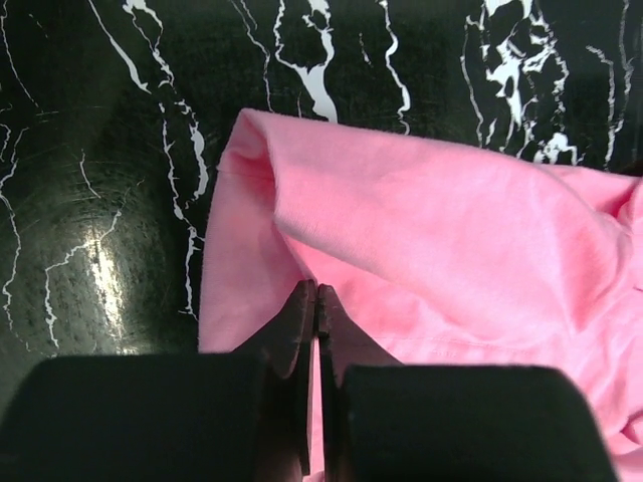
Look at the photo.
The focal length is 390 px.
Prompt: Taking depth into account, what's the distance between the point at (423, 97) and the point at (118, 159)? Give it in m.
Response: approximately 0.127 metres

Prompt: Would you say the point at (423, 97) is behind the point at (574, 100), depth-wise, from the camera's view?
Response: no

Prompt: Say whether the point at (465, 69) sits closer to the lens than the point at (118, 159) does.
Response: no

